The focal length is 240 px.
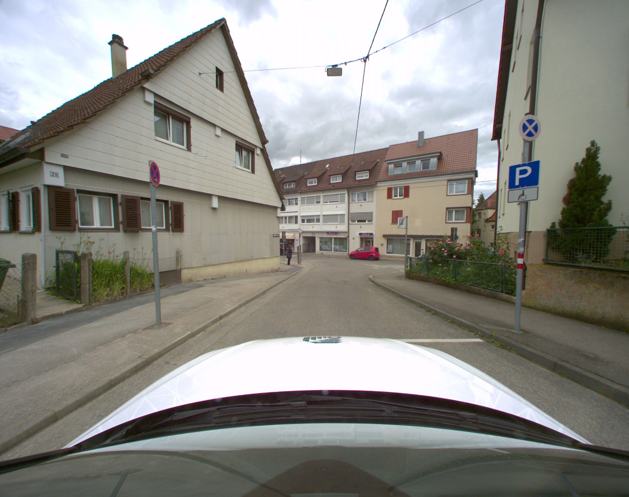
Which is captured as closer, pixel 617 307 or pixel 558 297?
pixel 617 307

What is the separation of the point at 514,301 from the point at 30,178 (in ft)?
41.4

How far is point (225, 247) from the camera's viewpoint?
10.4 metres

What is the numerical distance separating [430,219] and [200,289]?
2506 cm

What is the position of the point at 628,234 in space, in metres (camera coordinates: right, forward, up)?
(5.21, 3.97, 0.21)

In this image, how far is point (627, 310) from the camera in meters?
3.80

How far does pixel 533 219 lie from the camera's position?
539 centimetres

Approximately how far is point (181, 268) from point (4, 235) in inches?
186

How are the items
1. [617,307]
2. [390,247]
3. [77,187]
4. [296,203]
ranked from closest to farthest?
1. [617,307]
2. [77,187]
3. [390,247]
4. [296,203]

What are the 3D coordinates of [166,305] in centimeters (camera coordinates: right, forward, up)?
(-365, 562, -138)

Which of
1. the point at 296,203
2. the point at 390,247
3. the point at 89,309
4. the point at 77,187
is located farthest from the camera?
the point at 296,203

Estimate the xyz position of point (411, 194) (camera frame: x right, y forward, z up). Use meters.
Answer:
(10.73, 27.19, 6.05)

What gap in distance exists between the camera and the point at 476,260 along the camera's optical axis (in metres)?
7.30

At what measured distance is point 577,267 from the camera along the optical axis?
463 centimetres

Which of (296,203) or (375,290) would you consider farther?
(296,203)

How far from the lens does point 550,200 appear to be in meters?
5.23

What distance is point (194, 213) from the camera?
8.99 meters

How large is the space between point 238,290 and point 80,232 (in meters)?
4.34

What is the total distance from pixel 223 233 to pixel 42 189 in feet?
17.3

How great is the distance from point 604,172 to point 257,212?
38.1ft

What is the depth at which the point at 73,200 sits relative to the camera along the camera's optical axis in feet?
19.6

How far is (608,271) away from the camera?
4.15 m

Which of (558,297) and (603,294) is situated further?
(558,297)
